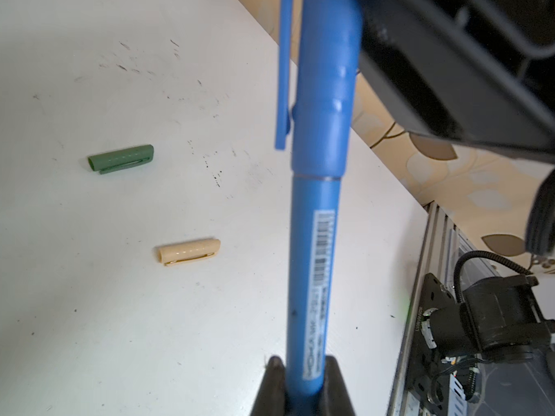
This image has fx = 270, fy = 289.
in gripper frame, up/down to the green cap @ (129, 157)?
The green cap @ (129, 157) is 0.6 inches up.
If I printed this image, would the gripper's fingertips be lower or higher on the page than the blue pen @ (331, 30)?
The gripper's fingertips are lower in the image.
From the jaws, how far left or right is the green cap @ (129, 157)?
Looks like 6.6 inches left.
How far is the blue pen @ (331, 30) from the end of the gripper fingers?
3.7 inches.
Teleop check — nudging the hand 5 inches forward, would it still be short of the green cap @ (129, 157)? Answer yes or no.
Yes
